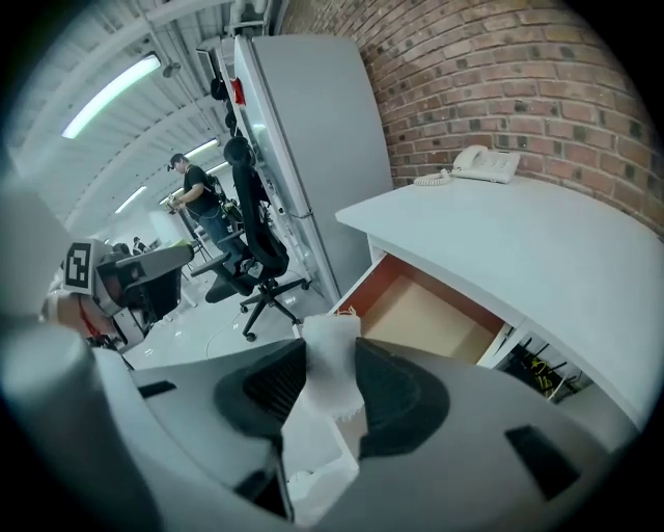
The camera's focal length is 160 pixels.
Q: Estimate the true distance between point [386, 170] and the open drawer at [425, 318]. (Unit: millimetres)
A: approximately 730 mm
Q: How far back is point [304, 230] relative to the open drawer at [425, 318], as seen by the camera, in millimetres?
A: approximately 349 mm
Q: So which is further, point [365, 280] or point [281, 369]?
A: point [365, 280]
